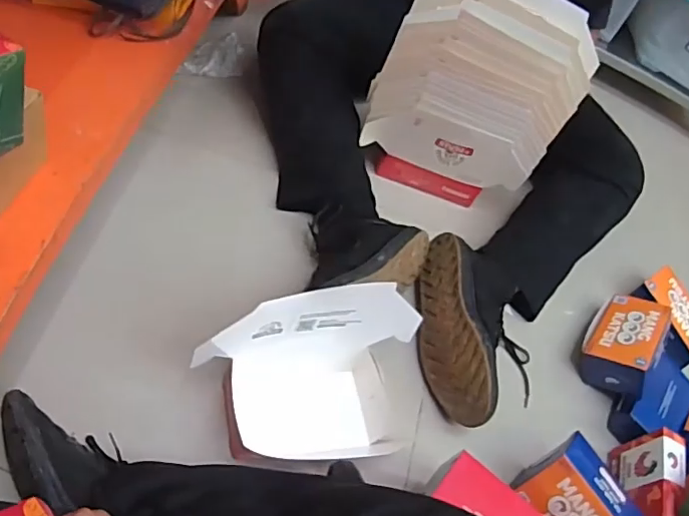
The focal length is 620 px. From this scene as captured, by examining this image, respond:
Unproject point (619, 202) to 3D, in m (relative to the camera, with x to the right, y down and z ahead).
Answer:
(0.499, -0.105, 1.032)

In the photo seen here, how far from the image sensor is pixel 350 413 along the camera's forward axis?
0.770 m

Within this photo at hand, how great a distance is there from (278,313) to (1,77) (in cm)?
38.7

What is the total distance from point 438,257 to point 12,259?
1.916 ft

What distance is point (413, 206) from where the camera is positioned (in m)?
0.990

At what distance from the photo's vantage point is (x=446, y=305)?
0.858 metres

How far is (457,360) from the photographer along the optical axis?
31.81 inches

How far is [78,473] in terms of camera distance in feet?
1.850

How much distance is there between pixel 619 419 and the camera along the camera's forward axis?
2.960 feet

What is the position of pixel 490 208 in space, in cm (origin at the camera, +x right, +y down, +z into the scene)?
(25.7, -8.8, 106.2)

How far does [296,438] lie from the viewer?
699 mm

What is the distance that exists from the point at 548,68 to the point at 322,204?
0.393 meters

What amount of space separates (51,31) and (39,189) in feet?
1.079

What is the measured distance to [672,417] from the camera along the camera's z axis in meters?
0.882

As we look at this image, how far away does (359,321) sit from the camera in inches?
29.13

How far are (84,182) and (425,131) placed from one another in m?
0.538

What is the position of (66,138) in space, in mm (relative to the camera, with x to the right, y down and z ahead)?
(-319, -146, 664)
